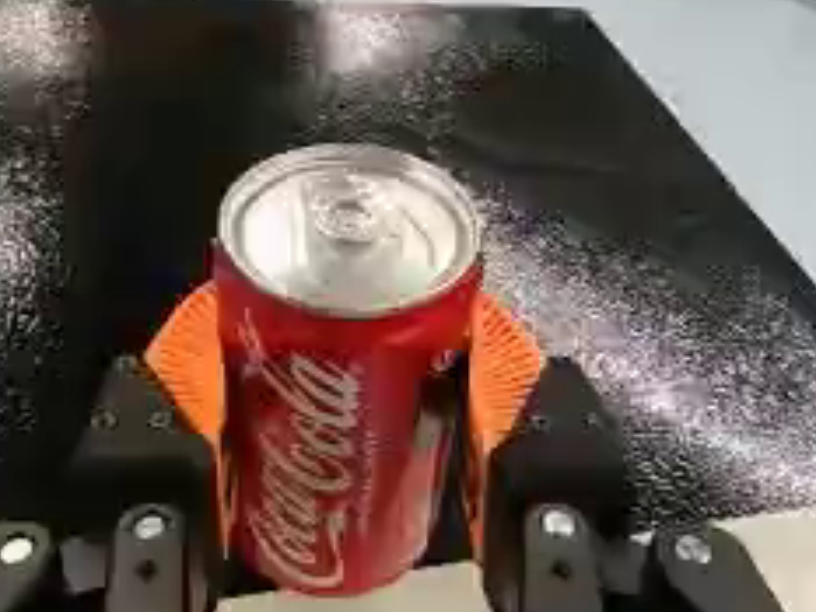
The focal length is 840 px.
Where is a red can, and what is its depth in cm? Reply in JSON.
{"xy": [341, 243], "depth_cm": 12.9}
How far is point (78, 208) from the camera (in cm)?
32.9
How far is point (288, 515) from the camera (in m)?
0.142
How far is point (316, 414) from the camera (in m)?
0.129
